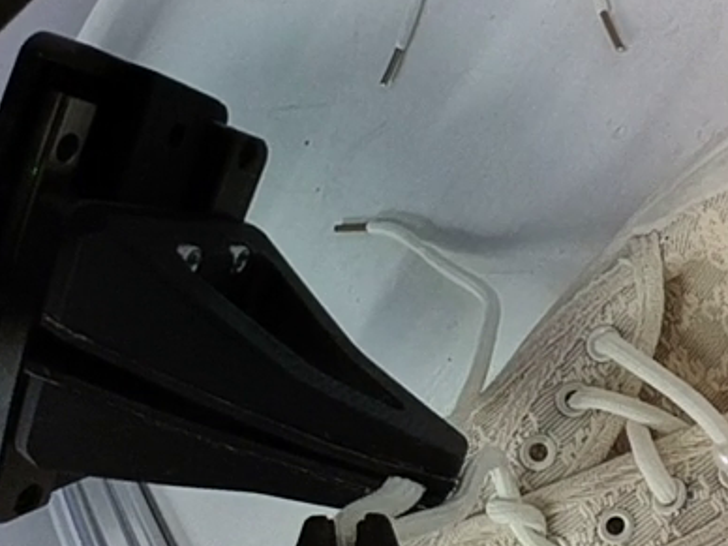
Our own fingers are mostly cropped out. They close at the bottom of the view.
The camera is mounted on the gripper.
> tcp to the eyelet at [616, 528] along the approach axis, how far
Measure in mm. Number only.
23
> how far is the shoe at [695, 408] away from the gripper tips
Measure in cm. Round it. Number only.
8
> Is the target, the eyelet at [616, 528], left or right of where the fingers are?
right
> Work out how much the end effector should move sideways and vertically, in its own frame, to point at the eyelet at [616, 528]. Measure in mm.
right: 60; down: 37
